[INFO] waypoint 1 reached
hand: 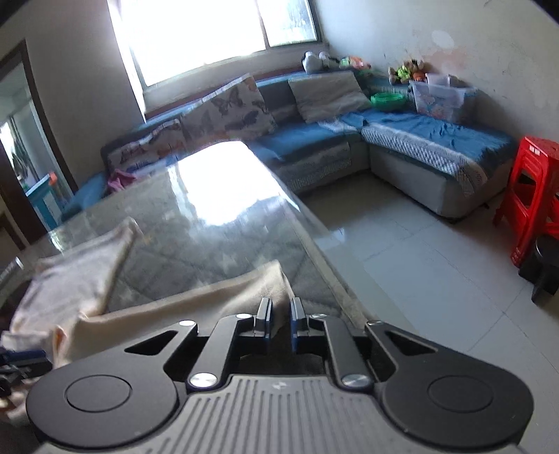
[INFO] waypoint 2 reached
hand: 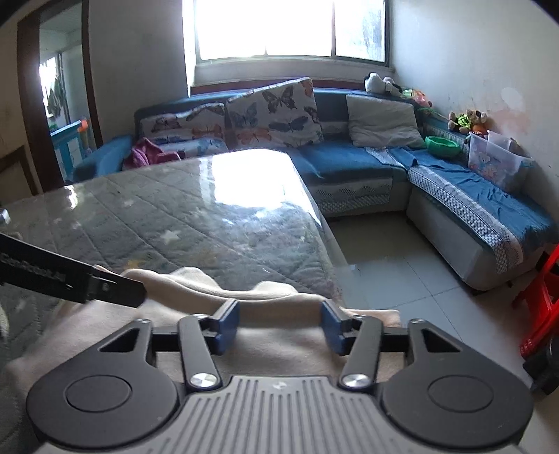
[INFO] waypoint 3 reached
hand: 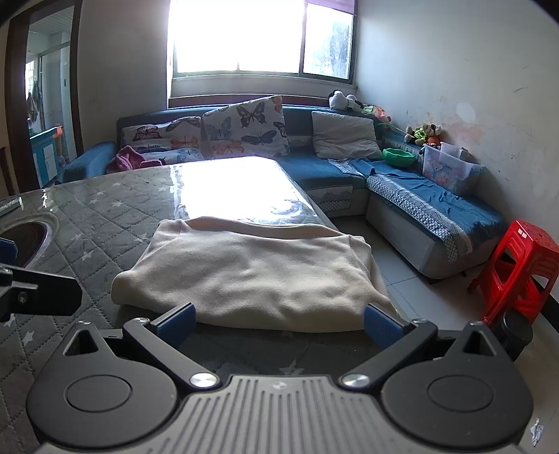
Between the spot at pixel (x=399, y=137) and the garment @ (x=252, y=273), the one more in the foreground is the garment @ (x=252, y=273).
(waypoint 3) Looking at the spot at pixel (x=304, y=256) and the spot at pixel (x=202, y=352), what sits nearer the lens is the spot at pixel (x=202, y=352).
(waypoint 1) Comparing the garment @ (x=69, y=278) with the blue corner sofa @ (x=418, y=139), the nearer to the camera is the garment.
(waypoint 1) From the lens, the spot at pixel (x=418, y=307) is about 86 centimetres away.
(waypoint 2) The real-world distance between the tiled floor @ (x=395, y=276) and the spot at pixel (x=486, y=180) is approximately 91 centimetres.
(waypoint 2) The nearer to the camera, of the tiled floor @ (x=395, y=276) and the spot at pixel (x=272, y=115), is the tiled floor @ (x=395, y=276).
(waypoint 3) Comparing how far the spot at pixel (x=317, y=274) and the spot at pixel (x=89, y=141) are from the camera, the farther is the spot at pixel (x=89, y=141).
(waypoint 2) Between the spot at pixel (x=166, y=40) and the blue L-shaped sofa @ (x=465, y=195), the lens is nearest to the blue L-shaped sofa @ (x=465, y=195).
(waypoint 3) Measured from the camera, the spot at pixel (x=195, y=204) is 43 centimetres away.
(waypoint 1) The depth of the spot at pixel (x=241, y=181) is 40 centimetres.
